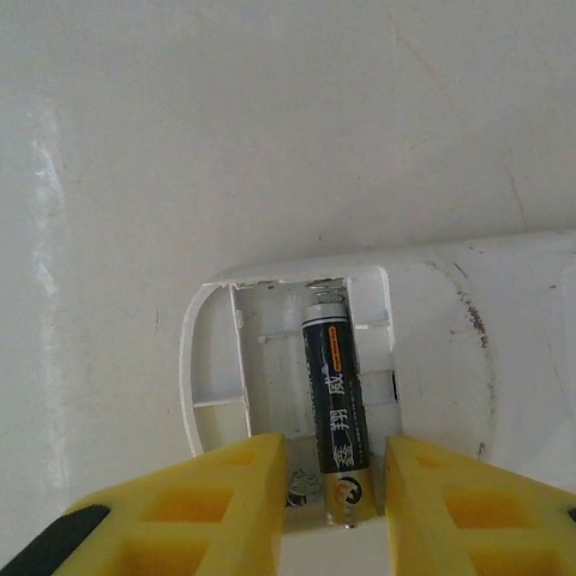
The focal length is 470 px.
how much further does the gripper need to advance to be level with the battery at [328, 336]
Approx. 1.0 centimeters.
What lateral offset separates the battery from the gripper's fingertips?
0.2 centimeters to the left.
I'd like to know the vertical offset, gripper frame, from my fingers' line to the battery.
2.2 centimeters up.
